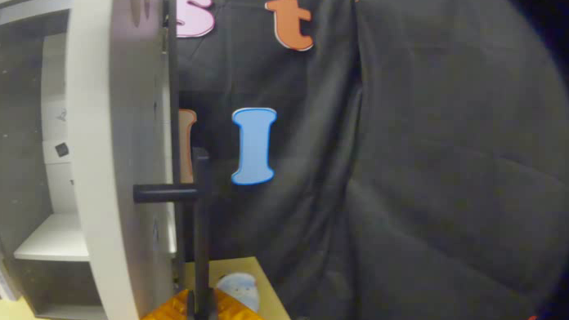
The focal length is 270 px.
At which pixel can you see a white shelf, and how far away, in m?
(52, 240), 0.362 m

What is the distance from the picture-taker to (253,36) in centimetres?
82.2

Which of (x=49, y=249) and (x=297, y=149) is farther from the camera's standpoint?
(x=297, y=149)

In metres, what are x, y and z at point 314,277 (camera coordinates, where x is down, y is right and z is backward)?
(0.628, 0.179, -1.172)

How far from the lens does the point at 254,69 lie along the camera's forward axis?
845mm

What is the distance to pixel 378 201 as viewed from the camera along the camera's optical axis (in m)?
0.99

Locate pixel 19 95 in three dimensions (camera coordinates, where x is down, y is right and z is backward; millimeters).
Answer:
(-184, -517, -334)

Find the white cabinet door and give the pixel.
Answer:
(114, 129)

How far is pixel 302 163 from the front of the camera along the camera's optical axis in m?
0.99

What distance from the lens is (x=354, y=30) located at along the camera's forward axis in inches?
38.22

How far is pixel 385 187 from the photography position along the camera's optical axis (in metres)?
0.97

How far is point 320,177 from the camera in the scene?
1060 millimetres

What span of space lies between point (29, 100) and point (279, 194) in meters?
0.86

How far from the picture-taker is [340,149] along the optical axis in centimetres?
106.9

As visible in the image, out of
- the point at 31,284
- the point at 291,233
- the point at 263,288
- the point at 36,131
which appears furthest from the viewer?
the point at 291,233

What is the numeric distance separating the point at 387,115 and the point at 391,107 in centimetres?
4.0

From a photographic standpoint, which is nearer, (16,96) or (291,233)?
(16,96)

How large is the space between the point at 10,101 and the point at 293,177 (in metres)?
0.90

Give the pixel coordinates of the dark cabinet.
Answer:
(15, 129)

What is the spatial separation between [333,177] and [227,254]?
53.7 centimetres
